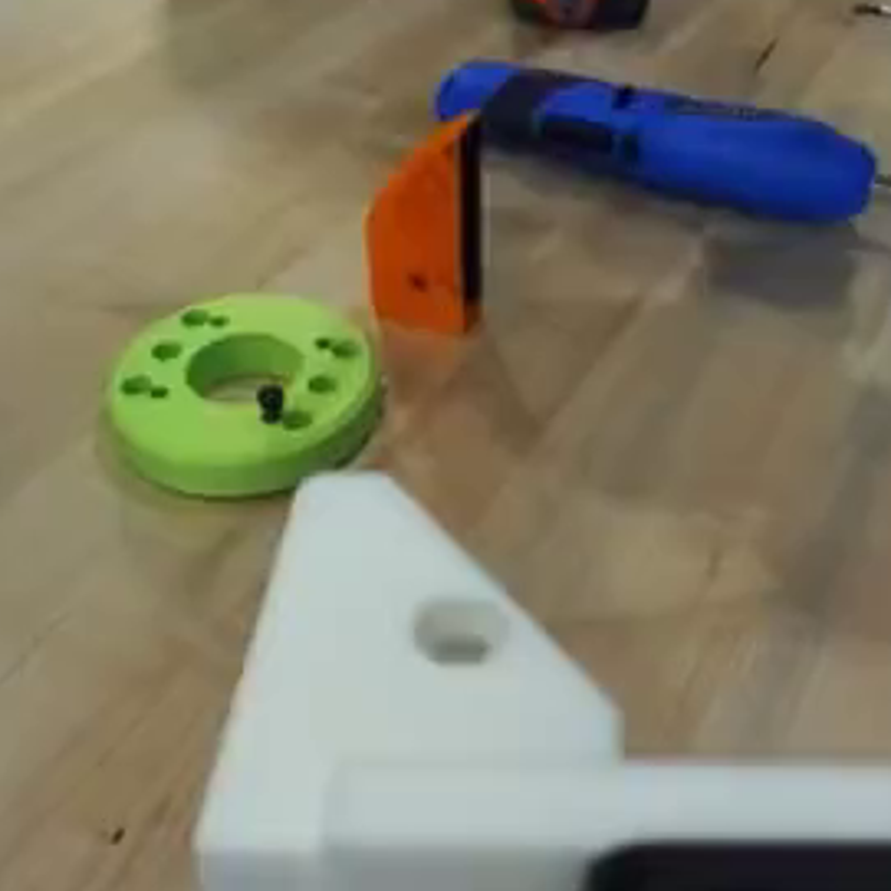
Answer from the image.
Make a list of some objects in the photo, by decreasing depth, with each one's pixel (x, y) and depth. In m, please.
orange tool: [422, 231]; 0.438 m
green plastic ring: [251, 392]; 0.422 m

